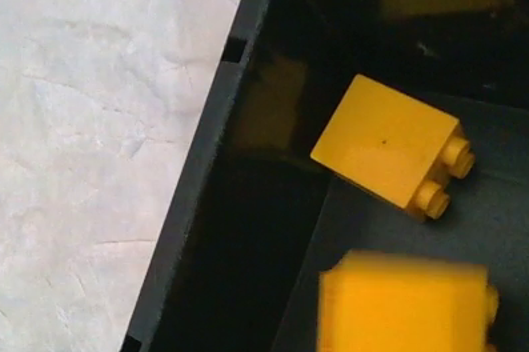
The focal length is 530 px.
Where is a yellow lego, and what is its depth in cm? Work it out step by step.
Location: (387, 140)
Opposite edges: (334, 112), (454, 177)
Apparent size = sqrt((454 - 334)**2 + (177 - 112)**2) = 136 px
Physical size ~ 4.7 cm
Distance from the camera = focal length * physical size / apparent size = 530 * 4.7 / 136 = 18.3 cm
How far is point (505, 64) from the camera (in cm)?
15.1
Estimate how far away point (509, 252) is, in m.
0.177
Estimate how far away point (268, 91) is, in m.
0.154
